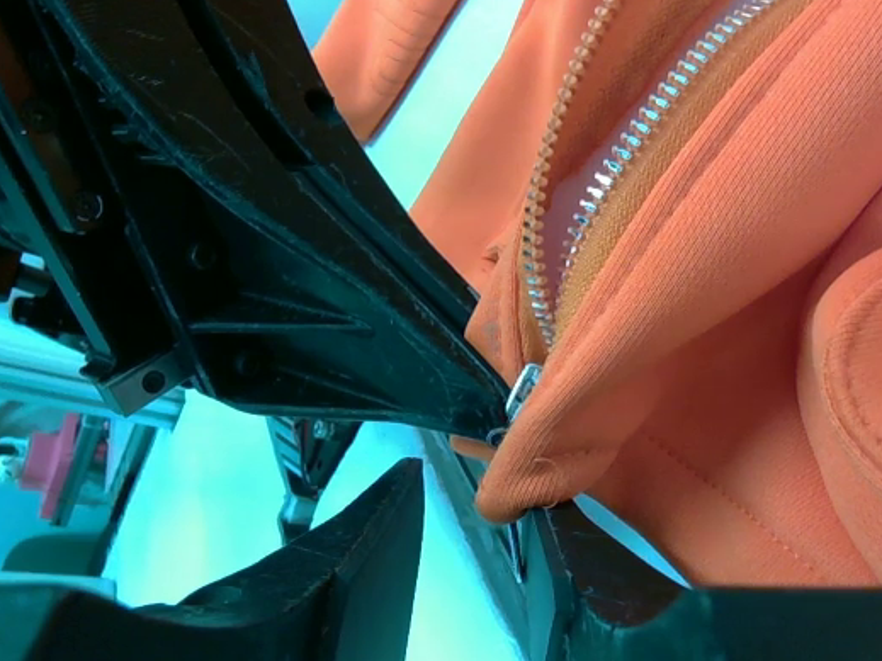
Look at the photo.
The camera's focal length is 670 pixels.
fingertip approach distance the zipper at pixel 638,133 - 33 mm
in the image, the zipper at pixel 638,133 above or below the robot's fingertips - above
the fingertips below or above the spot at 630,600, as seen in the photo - above
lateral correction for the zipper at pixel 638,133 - right
